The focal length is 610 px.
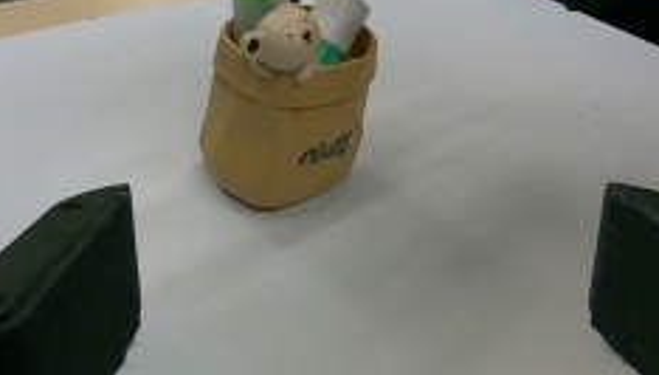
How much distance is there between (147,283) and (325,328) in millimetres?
77

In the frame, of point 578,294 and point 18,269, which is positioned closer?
point 18,269

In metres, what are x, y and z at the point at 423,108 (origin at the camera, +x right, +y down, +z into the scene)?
(0.062, -0.052, 0.405)

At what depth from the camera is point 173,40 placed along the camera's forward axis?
0.427 m

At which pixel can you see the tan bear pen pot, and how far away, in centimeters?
(285,119), 27.1 centimeters

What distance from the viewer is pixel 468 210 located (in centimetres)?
33.0

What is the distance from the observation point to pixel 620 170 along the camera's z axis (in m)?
0.380

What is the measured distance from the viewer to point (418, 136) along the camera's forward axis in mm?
378

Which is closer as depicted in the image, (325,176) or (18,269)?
(18,269)

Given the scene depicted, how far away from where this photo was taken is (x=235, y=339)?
0.798 ft

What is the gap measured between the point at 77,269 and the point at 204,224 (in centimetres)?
21.9

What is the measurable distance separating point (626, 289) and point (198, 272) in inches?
8.10

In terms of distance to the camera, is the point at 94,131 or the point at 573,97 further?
the point at 573,97

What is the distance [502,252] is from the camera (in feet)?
1.007

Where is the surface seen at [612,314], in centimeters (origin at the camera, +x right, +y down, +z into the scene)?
(4.3, 1.9, 9.3)

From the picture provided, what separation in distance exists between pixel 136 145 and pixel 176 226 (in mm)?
68

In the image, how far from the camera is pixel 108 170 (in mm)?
310

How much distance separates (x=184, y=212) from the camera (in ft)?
0.966
